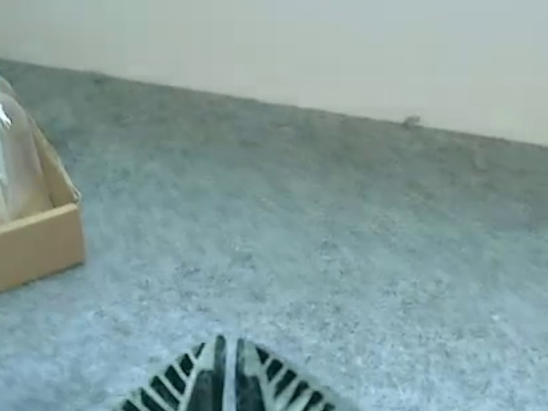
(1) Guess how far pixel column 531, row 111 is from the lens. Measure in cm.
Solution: 46.3 cm
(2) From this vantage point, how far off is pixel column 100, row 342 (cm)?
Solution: 30.5 cm
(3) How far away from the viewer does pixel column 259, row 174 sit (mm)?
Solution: 425 mm
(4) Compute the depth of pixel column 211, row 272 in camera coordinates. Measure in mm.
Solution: 348 mm
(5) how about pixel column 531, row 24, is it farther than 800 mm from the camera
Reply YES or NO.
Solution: NO
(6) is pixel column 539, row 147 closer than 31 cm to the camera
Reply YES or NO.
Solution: NO
